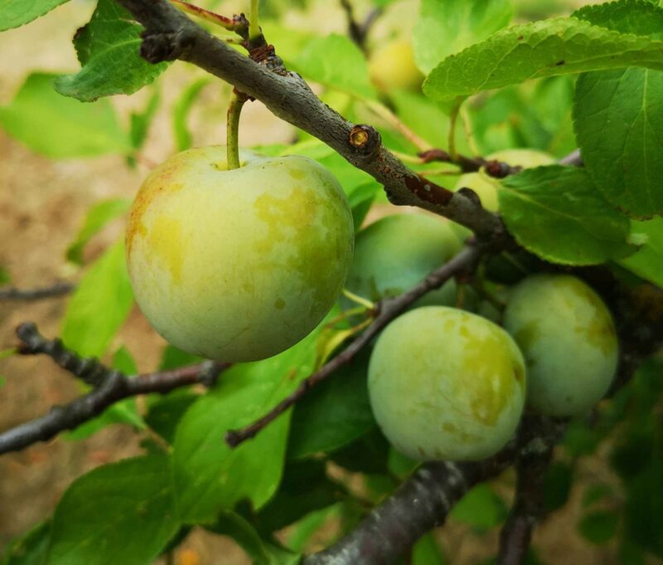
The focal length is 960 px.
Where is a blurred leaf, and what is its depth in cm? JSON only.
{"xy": [236, 410], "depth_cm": 26.8}
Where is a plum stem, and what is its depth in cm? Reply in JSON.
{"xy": [234, 129], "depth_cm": 18.9}
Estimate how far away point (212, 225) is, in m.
0.180
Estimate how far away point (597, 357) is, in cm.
24.8
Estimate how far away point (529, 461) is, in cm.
27.7
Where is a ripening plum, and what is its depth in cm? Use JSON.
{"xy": [238, 250], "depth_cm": 18.0}
